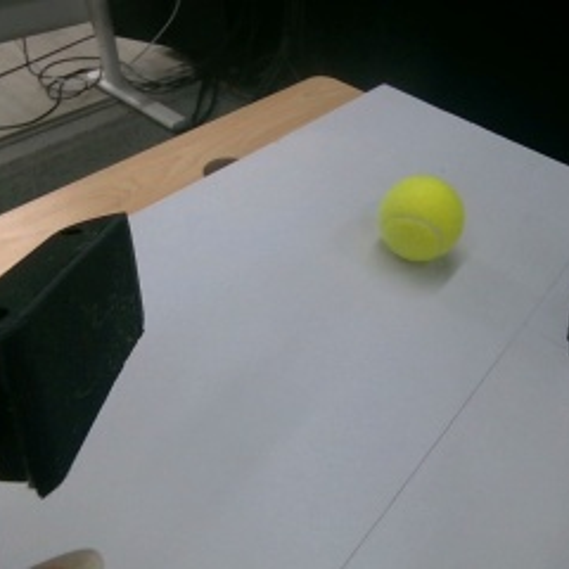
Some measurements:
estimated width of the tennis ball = 6.4cm
